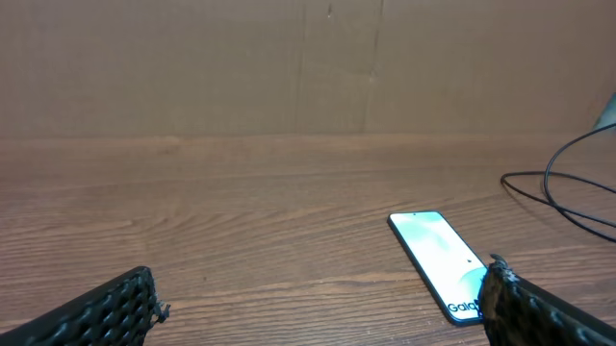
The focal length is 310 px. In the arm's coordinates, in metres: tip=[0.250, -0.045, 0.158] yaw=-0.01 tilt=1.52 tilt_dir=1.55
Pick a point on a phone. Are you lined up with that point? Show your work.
Phone: pixel (449, 267)
Where the gripper would land if lowered vertically: below the picture
Gap right in the picture ≈ 0.167 m
Gap up in the picture ≈ 0.175 m
Picture right, in the arm's axes = (cos(yaw), sin(yaw)) = (cos(-0.01), sin(-0.01)) = (1.000, -0.010)
Picture up, in the arm's axes = (-sin(yaw), cos(yaw)) = (0.010, 1.000)
Move = gap right * picture right + gap up * picture up = 0.167 * (1.000, -0.010) + 0.175 * (0.010, 1.000) = (0.169, 0.173) m
Goal = tip + move = (0.250, -0.045) + (0.169, 0.173) = (0.419, 0.128) m
Distance to move = sqrt(0.169^2 + 0.173^2) = 0.242 m
Lined up (within 0.02 m)? 0.242 >= 0.02, so no
